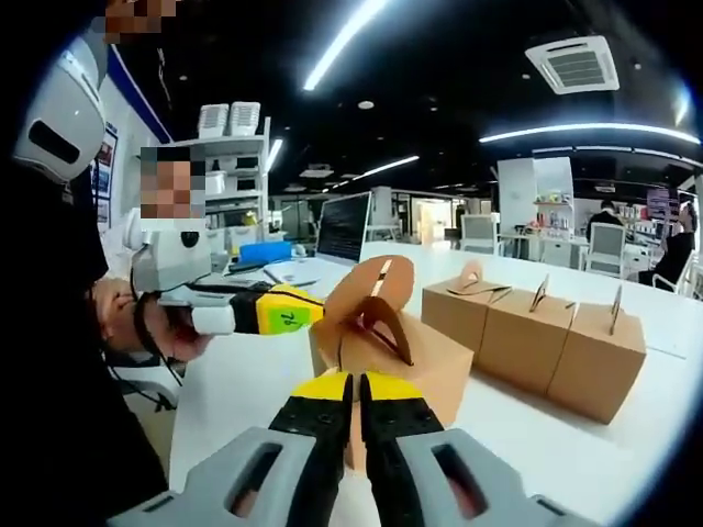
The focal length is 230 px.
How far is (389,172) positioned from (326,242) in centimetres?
495.9

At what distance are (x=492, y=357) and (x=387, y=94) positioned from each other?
10.869 ft

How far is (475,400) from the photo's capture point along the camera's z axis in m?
0.179

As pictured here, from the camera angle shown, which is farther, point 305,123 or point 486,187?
point 486,187

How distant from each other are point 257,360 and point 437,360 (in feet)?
0.785

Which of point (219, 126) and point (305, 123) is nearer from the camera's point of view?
point (219, 126)

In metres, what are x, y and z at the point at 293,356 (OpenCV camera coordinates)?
(-0.083, 0.123, 0.286)

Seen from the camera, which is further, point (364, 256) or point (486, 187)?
point (486, 187)

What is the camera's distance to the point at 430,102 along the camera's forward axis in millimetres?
2566

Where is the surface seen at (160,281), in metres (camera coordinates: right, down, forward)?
(-0.155, 0.013, 0.136)

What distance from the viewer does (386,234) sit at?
212.42 inches

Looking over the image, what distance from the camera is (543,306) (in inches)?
7.19

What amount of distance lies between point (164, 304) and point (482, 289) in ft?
1.093

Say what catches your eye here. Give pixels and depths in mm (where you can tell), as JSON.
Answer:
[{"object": "white table", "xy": [614, 462]}, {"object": "open laptop", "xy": [343, 228], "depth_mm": 817}, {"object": "brown paper box", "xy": [423, 362], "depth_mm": 129}]

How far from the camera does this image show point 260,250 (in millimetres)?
1090

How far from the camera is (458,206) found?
519.5 centimetres

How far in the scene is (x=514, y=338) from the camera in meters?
0.187

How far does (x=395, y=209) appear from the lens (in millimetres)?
5427
